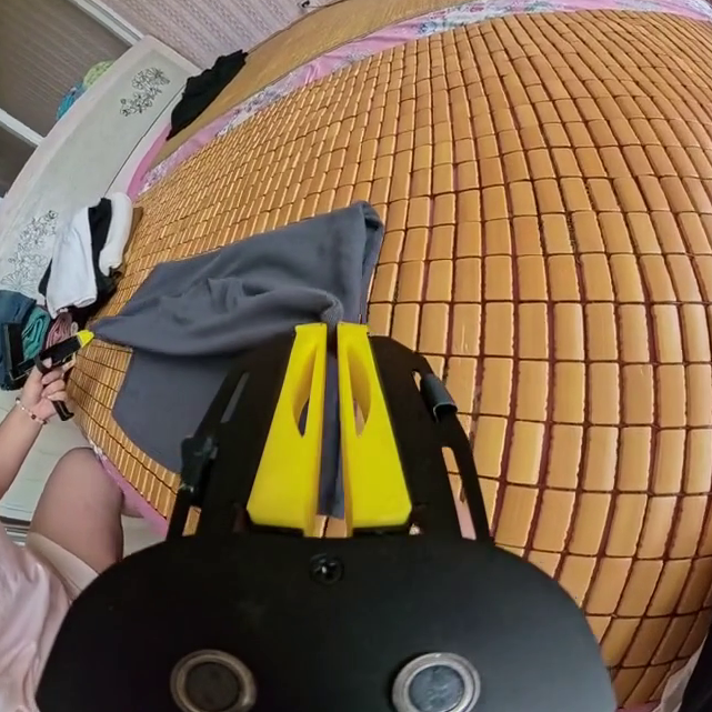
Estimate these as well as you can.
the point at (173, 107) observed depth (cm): 113.9
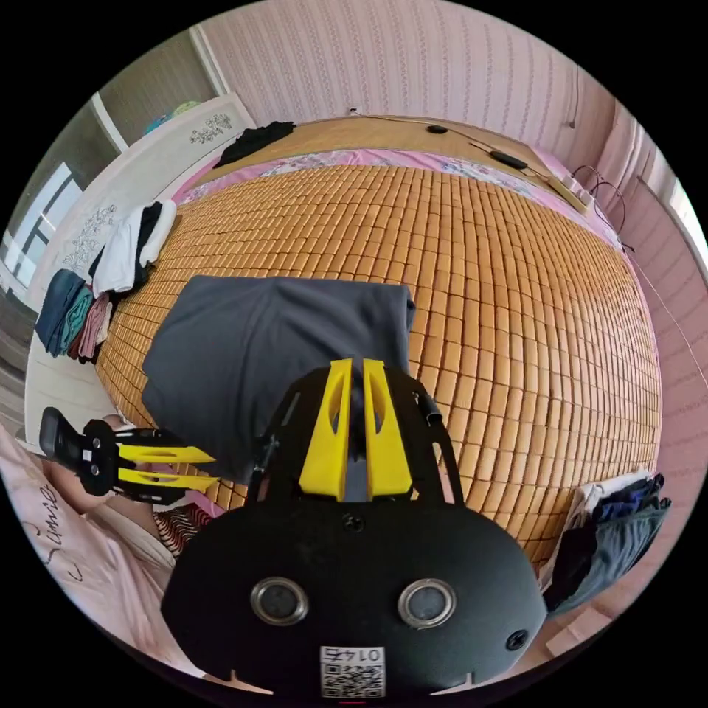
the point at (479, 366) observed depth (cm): 23.0
